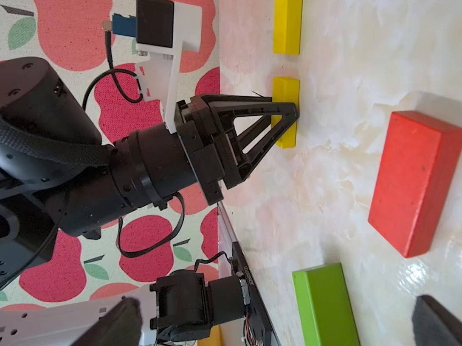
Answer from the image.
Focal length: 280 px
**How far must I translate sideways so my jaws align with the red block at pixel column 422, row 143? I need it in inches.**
2.5 in right

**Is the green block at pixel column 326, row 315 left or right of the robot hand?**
Right

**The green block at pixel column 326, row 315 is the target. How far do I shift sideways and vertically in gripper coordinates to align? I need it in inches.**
1.4 in right / 3.7 in down

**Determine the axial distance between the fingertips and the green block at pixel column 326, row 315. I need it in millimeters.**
67 mm

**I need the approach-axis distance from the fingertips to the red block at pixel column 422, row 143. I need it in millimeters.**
49 mm

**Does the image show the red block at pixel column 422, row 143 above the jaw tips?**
Yes

